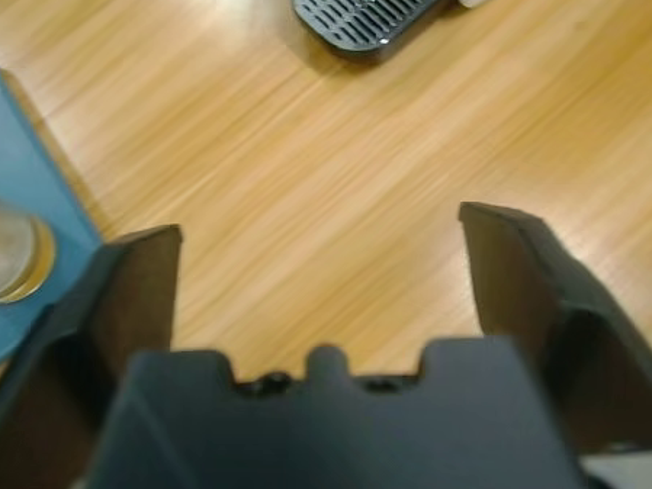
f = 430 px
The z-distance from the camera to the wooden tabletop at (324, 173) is 293 mm.
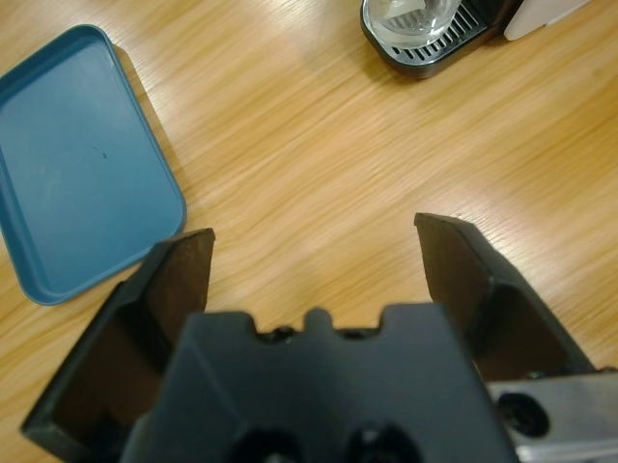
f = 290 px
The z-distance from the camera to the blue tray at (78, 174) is 264 mm.
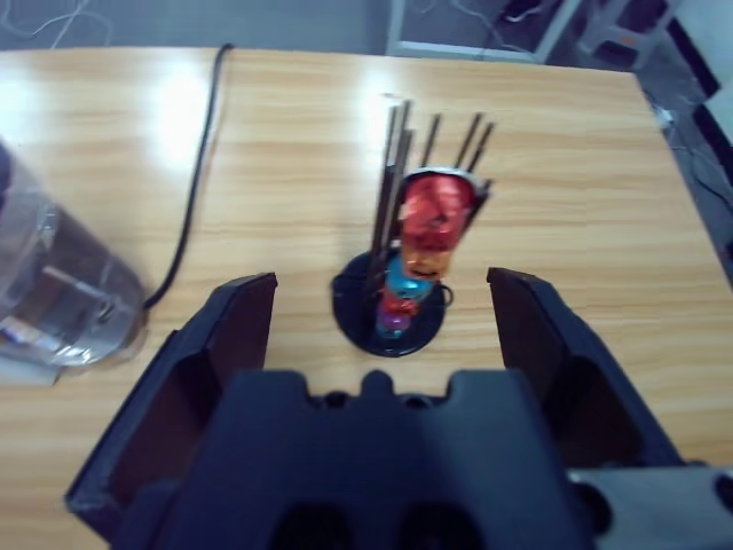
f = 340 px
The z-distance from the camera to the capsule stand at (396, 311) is 233 mm.
